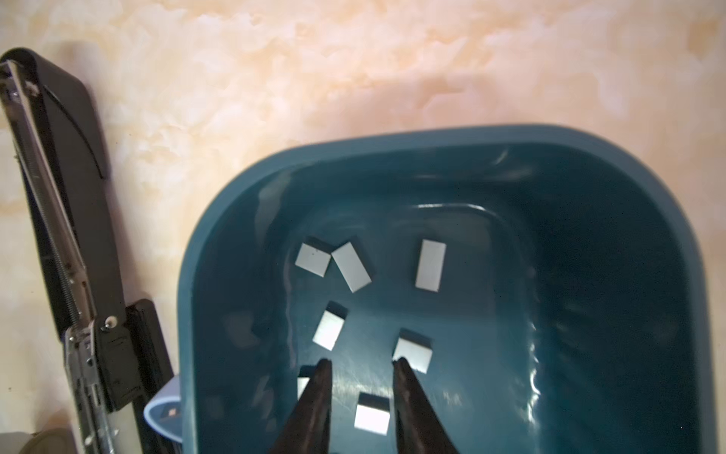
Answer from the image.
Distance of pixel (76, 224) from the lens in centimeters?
13.2 cm.

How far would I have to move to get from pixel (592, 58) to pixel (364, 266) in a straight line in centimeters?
16.3 cm.

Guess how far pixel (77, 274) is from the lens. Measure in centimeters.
13.2 cm.

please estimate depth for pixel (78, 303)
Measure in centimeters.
13.1 cm.

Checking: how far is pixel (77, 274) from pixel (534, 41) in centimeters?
27.1 cm.

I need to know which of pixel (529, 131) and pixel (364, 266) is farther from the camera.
Pixel (364, 266).

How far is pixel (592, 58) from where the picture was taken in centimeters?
13.8 cm.

